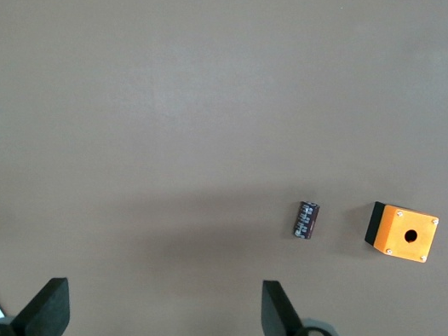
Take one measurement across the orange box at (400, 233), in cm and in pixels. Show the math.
Actual size ≈ 7.8 cm
Edges: (395, 255), (407, 209)
Apparent size = √((407 - 395)² + (255 - 209)²) = 48 px
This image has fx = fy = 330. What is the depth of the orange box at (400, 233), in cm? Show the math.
Depth = focal length · actual size / apparent size = 330 · 7.8 / 48 = 53.6 cm
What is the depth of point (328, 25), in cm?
55.6
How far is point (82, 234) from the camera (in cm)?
60.7
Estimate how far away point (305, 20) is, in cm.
55.6
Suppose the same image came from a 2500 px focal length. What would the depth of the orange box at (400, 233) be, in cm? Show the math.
Depth = focal length · actual size / apparent size = 2500 · 7.8 / 48 = 406.2 cm
